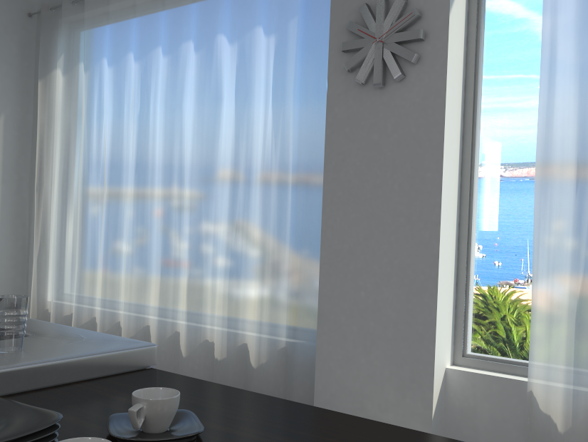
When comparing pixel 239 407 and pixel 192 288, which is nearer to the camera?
pixel 239 407

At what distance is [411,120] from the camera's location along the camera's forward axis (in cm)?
342

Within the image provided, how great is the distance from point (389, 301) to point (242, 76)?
5.98 ft

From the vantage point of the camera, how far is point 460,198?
3494 millimetres

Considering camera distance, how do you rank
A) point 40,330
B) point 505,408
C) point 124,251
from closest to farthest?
point 40,330
point 505,408
point 124,251

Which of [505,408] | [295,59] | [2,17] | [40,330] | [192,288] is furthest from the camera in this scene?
[2,17]

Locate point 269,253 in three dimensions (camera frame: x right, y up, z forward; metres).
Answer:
(-0.16, -0.21, 4.04)

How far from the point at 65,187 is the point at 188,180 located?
1507mm

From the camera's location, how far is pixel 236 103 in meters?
4.22

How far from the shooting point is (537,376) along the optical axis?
10.1ft

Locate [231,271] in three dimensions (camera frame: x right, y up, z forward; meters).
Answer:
(-0.42, -0.34, 4.22)

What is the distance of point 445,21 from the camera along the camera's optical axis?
3.33 m

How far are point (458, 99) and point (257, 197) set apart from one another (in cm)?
143

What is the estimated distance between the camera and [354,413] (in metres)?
3.55

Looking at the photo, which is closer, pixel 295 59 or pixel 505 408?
pixel 505 408

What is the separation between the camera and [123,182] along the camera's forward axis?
4.99 m

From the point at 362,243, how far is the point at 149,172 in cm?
199

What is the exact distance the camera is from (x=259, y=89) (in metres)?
4.19

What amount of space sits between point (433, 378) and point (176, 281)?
210cm

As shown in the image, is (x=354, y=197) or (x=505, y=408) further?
(x=354, y=197)

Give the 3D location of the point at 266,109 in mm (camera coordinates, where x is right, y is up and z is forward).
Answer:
(-176, 717, 4086)

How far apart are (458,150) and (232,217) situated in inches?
61.5

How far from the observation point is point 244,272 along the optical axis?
13.8 ft
